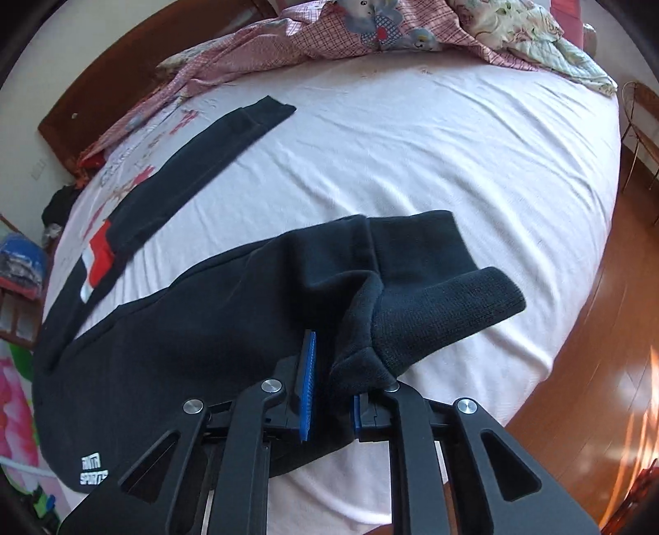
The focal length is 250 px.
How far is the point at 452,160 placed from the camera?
7.09 inches

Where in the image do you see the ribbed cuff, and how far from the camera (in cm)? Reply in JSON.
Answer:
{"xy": [448, 309], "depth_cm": 9.6}

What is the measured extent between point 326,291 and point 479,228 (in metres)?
0.114

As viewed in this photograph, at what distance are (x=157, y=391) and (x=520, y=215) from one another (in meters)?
0.313

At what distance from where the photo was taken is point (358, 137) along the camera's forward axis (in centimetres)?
22.3

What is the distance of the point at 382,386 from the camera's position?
0.081m

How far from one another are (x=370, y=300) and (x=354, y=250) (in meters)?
0.045

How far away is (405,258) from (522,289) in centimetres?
8.4

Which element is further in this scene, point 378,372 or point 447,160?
point 447,160

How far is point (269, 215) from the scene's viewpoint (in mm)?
208

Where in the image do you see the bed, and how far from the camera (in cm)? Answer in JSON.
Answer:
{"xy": [412, 156], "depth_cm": 19.3}

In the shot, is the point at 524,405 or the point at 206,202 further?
the point at 206,202

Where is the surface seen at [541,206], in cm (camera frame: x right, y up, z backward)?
(16.8, 5.5, -14.3)

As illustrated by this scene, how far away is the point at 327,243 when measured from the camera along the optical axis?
6.14 inches

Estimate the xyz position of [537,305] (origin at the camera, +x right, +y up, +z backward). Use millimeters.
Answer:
(135, -19, -124)

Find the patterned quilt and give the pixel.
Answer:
[321,36]

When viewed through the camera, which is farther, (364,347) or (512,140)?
(512,140)

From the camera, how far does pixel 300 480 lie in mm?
117

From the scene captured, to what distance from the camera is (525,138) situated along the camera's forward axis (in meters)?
0.171

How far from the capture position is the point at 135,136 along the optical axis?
64.9 cm
